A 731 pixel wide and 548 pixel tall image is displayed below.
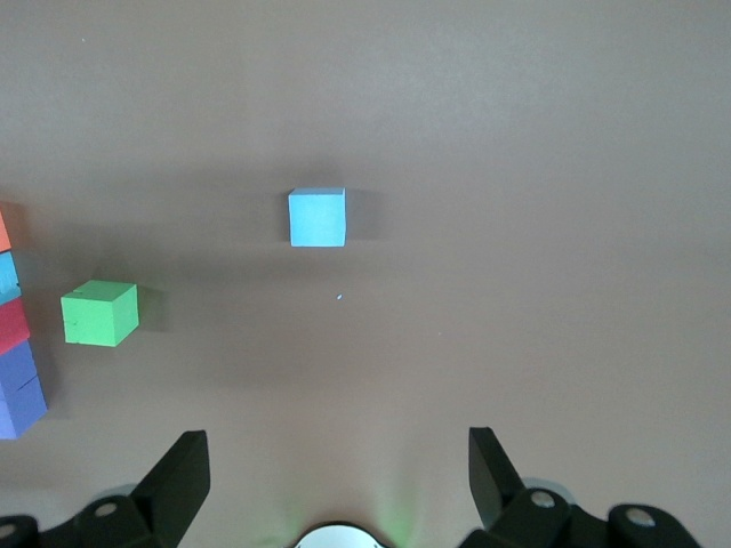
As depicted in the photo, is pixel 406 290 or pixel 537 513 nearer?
pixel 537 513

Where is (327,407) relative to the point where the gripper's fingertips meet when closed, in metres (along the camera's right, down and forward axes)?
(-0.049, 0.131, 0.477)

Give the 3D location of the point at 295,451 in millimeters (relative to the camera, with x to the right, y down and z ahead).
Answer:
(-110, 266, 665)

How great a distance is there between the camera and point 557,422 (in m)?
0.655

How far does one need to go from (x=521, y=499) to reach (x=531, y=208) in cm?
49.4

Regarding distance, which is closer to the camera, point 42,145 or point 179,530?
point 179,530

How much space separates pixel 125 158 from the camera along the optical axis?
1.718 ft

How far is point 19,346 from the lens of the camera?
0.582m

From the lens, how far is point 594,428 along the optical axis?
2.162 feet

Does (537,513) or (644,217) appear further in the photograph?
(644,217)

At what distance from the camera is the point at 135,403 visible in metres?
0.634

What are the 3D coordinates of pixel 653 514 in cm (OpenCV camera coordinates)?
(6.2, 5.2, 9.5)

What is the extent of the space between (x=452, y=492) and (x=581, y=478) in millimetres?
204

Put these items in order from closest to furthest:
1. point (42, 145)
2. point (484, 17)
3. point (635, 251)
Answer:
point (484, 17)
point (42, 145)
point (635, 251)

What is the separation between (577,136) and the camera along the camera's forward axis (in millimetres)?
524

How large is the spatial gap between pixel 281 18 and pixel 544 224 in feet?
1.285

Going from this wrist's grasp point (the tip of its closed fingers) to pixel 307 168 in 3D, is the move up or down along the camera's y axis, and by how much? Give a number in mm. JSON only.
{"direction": "up", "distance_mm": 189}

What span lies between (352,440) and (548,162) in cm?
47.1

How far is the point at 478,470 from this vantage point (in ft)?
0.460

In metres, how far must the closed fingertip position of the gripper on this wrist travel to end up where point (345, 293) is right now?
0.422

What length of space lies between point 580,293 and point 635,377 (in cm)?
16.4

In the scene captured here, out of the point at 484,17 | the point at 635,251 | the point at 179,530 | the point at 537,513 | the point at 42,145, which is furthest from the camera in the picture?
the point at 635,251

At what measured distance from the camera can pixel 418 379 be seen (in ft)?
2.060

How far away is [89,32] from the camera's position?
48.0 centimetres

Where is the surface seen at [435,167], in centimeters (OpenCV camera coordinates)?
(8.1, -13.1, 53.3)

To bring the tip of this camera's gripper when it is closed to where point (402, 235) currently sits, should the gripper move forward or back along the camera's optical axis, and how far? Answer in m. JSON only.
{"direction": "forward", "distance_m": 0.396}

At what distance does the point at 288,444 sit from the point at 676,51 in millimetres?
710
